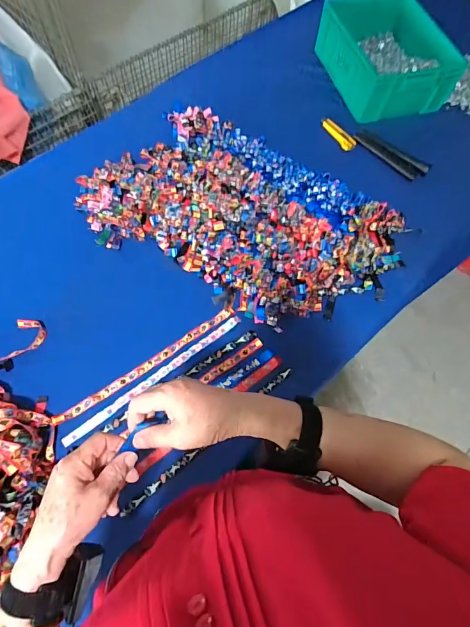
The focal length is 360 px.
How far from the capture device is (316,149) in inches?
43.23

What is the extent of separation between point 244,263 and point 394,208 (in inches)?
17.74

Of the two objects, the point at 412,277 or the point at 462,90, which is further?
the point at 462,90

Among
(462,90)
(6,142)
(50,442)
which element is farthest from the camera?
(6,142)

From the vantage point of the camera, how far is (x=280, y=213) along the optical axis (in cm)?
97.2

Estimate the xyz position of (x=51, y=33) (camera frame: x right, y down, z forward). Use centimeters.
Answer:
(-72.1, -109.9, 143.6)

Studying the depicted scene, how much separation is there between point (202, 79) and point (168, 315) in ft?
2.802

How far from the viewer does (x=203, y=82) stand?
1238mm

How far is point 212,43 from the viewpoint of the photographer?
1867 mm

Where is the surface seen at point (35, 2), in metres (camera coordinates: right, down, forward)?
(-0.764, -1.191, 1.401)

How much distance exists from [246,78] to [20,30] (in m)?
1.136

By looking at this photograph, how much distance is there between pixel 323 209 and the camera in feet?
3.238

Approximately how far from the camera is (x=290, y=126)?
44.88 inches

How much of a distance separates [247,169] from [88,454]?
87.6 cm

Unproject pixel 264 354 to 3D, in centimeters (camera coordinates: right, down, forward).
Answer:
(6.6, 9.2, 81.7)

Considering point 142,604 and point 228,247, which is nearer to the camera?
point 142,604

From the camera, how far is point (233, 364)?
32.06 inches

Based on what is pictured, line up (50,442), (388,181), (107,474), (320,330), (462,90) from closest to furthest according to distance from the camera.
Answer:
(107,474) < (50,442) < (320,330) < (388,181) < (462,90)

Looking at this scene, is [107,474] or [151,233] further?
[151,233]

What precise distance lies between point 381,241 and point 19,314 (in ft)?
3.052

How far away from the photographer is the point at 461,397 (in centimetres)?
149.9

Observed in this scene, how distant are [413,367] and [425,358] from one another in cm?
6.0

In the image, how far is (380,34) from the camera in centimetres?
127.5
